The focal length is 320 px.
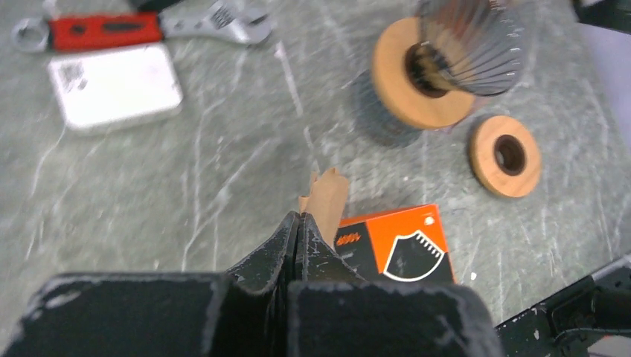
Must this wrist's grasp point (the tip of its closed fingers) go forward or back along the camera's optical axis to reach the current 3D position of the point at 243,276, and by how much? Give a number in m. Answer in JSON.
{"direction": "back", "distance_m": 0.073}

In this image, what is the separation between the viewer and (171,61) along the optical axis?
35.4 cm

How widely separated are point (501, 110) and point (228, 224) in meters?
0.448

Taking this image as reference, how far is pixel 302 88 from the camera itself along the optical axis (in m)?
0.399

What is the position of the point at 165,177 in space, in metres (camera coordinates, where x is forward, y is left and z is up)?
(0.331, 0.154, 0.003)

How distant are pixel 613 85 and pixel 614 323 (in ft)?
1.461

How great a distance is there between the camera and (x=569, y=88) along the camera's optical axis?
0.568m

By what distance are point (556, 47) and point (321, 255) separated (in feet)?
2.310

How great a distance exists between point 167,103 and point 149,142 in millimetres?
45

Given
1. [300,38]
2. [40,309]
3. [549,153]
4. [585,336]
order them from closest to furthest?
[40,309]
[300,38]
[585,336]
[549,153]

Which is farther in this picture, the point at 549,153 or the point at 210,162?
the point at 549,153

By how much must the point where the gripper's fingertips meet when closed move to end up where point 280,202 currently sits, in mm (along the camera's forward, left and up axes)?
(215, 32, -8)

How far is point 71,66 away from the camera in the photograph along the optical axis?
301mm

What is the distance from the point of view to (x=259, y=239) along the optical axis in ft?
1.148

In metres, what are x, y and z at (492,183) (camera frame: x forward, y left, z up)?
(0.437, -0.244, -0.004)

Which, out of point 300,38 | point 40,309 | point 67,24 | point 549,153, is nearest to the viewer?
point 40,309

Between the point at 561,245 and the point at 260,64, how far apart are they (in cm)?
52.0

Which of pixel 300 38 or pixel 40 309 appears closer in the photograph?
pixel 40 309

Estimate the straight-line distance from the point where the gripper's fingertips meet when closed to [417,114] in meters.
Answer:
0.212

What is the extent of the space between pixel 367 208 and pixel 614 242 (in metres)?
0.462

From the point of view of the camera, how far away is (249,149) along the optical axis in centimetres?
36.4

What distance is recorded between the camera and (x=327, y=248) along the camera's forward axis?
99 millimetres

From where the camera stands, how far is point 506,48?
29.4 cm

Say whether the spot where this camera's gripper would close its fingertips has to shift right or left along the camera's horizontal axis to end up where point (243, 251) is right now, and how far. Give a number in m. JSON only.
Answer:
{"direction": "left", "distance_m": 0.070}

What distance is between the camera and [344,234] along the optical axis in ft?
1.058

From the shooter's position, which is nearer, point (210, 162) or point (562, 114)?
point (210, 162)

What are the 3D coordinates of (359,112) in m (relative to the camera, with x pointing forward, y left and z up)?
(0.419, -0.059, 0.088)
